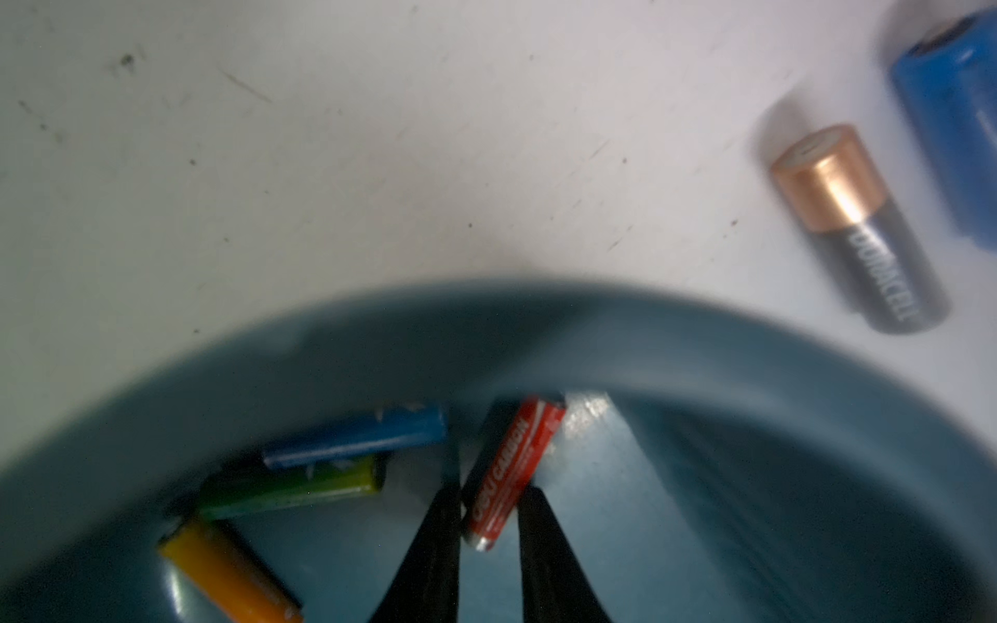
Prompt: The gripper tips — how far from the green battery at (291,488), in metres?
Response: approximately 0.051 metres

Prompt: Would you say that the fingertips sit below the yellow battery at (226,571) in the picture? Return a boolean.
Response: false

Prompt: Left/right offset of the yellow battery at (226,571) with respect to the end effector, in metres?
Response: 0.071 metres to the left

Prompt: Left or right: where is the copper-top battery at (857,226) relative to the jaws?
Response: right

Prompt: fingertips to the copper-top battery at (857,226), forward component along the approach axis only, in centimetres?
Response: approximately 1.1 centimetres

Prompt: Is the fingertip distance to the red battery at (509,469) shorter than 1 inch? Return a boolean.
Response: true

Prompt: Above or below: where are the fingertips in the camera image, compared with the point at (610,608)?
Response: above

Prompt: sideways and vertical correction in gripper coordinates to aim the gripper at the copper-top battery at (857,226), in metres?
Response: 0.077 metres to the right, then 0.069 metres up

